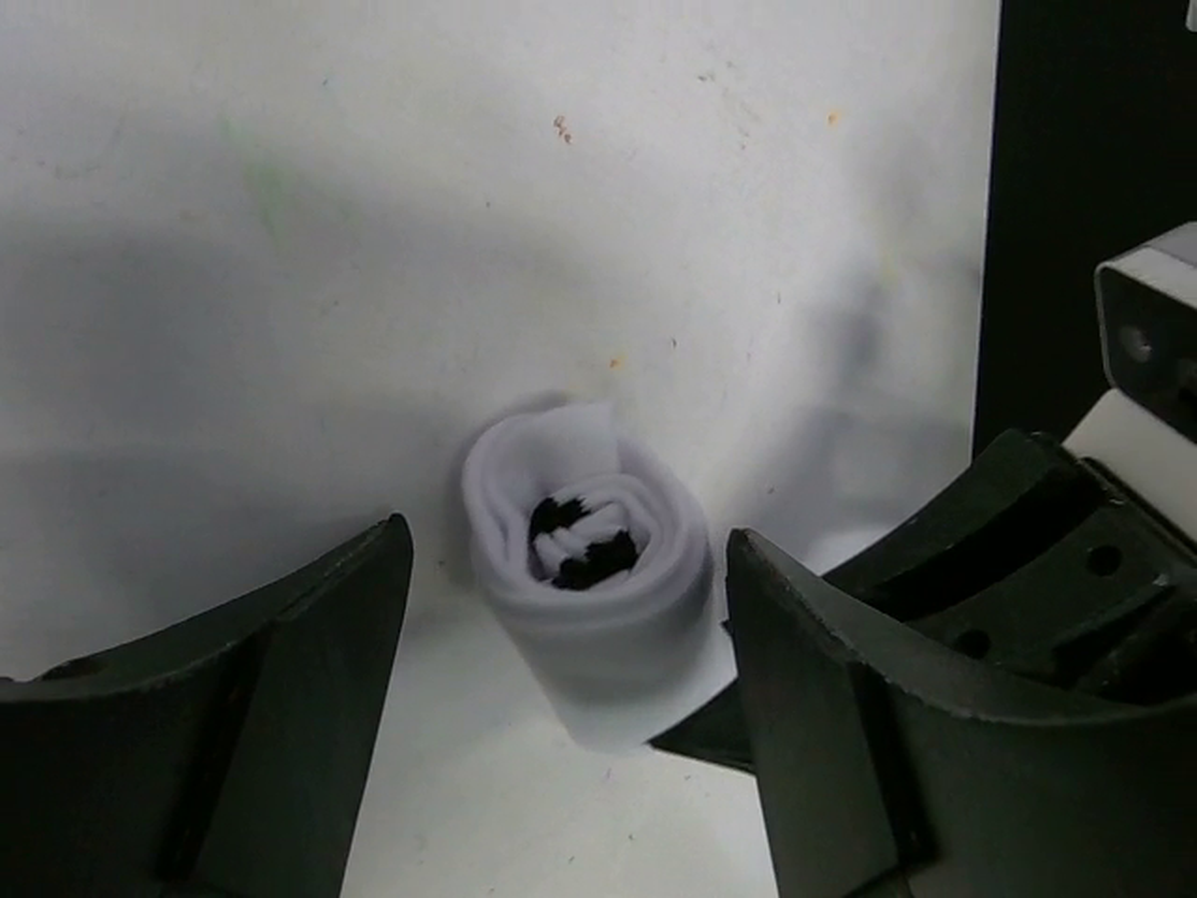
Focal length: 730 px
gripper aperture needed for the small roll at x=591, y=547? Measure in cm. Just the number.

5.1

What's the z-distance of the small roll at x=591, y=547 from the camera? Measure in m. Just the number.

0.166

